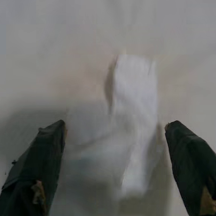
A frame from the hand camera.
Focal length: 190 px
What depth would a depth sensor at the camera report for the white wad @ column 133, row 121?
The depth is 9.4 centimetres.
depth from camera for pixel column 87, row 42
12.7 centimetres or so.
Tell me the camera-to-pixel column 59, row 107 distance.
11.2 centimetres or so.
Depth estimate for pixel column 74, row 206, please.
Roughly 10.4 centimetres from the viewpoint.
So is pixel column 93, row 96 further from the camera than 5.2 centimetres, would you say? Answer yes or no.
yes
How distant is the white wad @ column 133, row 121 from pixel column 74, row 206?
Estimated: 5.7 centimetres.
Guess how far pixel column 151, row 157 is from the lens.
It's 9.9 centimetres away.
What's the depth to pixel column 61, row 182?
9.1 centimetres or so.
